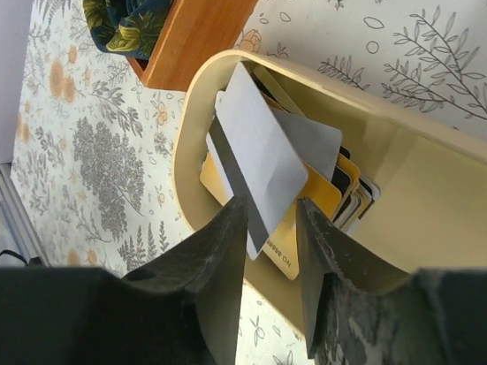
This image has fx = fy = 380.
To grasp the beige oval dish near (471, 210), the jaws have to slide right.
